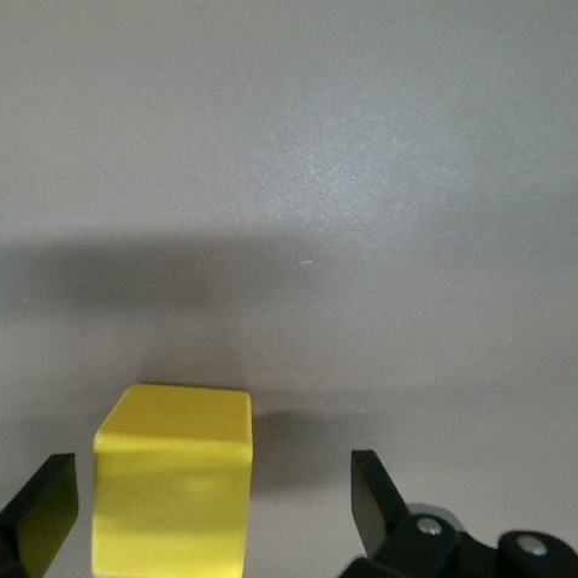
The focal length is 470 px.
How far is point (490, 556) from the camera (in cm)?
10.1
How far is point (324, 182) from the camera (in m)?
0.17
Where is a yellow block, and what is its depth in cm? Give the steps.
Position in the image: (174, 444)
Edge pixels: (96, 479), (250, 483)
Apparent span = √((250 − 96)² + (483 − 479)²) = 154 px
Physical span ≈ 4.5 cm
Distance = focal length × physical span ÷ apparent span = 470 × 4.5 ÷ 154 = 13.7 cm
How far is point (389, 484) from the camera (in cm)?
12.5
